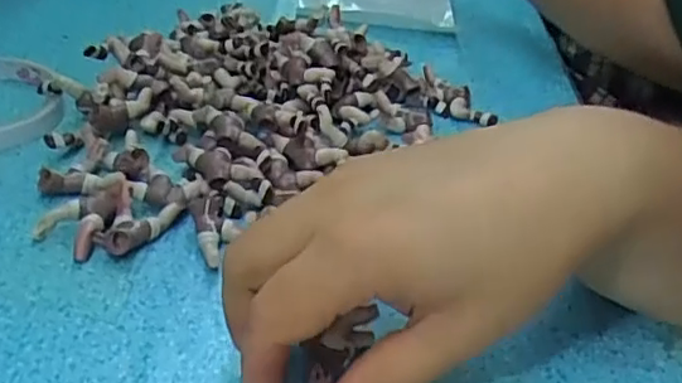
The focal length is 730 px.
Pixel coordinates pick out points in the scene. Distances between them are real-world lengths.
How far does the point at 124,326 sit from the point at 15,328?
3.9cm

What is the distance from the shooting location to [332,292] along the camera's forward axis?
0.699ft

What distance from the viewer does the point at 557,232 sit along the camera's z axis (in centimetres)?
21.6

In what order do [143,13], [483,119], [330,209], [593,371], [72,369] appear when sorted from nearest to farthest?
[330,209]
[72,369]
[593,371]
[483,119]
[143,13]

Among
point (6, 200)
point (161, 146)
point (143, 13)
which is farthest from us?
point (143, 13)

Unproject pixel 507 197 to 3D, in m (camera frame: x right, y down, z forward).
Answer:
(0.049, 0.002, 0.215)

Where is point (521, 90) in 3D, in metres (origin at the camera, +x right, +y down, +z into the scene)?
(0.117, -0.066, 0.476)

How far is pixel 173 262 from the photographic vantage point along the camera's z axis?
0.309 meters

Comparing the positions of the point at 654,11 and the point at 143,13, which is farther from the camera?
the point at 143,13

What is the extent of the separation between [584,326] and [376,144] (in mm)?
131

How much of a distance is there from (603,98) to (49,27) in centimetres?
42.7

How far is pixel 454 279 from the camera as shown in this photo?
0.696ft

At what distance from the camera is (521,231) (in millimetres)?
214

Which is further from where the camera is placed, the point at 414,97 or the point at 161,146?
the point at 414,97

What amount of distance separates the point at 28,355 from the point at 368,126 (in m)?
0.211

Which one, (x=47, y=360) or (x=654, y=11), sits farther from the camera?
(x=654, y=11)

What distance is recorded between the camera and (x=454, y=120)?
1.398 feet

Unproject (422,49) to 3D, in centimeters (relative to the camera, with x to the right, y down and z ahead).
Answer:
(5.8, -10.0, 51.1)

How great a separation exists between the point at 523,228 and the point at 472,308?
0.091ft

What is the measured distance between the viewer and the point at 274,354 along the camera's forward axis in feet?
0.748

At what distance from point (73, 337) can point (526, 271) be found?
0.543 feet

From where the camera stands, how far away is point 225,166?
333 millimetres

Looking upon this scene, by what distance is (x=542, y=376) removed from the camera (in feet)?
0.914
